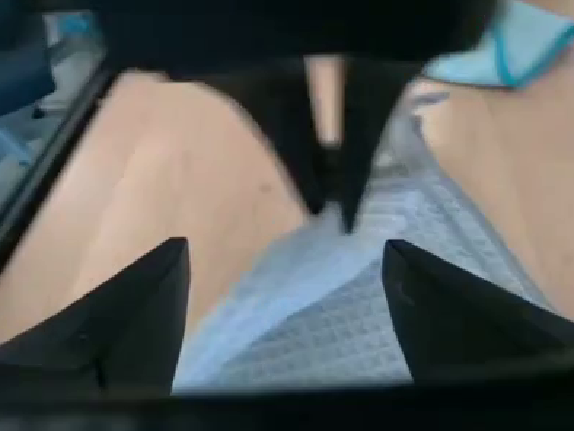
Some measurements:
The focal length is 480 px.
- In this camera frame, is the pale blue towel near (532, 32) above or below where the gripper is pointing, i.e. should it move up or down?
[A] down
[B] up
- B
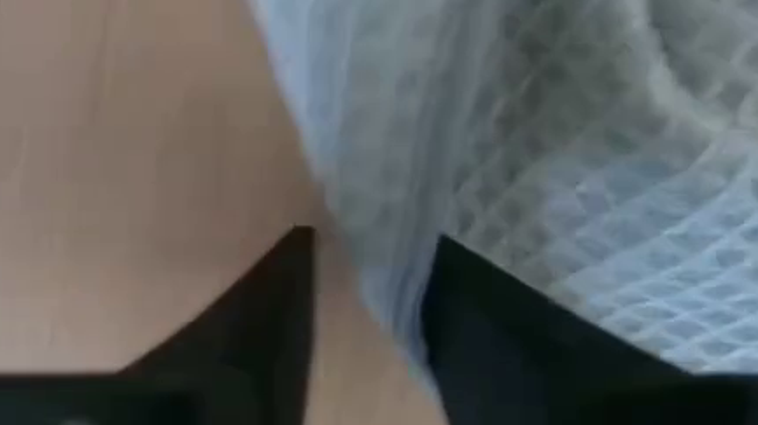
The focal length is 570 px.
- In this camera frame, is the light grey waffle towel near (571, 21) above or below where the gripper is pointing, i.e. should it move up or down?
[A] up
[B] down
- A
